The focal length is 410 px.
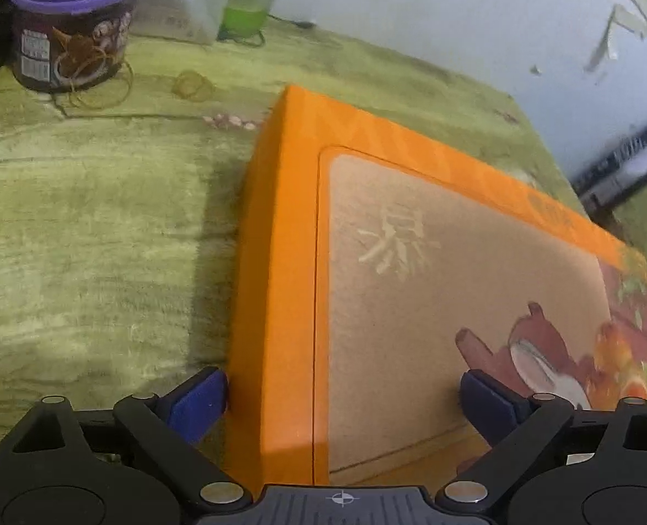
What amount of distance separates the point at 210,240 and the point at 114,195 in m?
0.065

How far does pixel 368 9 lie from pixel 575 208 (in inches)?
15.15

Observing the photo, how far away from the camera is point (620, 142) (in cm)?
82.8

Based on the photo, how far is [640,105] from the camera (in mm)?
698

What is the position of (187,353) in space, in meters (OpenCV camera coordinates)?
(-0.068, 0.045, 0.193)

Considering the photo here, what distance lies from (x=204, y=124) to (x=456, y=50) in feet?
1.320

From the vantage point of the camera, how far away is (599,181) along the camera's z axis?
2.963 ft

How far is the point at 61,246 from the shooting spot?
188 mm

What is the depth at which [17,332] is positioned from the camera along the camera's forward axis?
0.157 m

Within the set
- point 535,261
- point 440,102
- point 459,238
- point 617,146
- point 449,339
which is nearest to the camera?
point 449,339

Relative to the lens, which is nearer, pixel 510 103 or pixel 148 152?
pixel 148 152

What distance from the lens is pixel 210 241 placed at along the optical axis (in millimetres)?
231

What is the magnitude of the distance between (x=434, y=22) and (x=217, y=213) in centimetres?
40.3

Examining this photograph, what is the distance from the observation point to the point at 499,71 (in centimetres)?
55.2

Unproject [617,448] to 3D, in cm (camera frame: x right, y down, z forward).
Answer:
(5.8, 3.7, 6.0)

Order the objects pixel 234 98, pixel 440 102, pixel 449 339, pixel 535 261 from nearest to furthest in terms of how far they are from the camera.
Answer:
pixel 449 339 → pixel 535 261 → pixel 234 98 → pixel 440 102

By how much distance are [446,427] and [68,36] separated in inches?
11.72

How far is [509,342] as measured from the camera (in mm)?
166

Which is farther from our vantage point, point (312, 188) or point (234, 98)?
point (234, 98)

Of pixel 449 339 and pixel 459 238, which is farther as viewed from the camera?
pixel 459 238

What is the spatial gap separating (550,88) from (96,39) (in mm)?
699

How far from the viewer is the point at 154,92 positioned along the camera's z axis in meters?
0.270

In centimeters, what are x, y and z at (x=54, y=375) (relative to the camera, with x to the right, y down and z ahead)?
(-12.6, 5.1, 15.7)
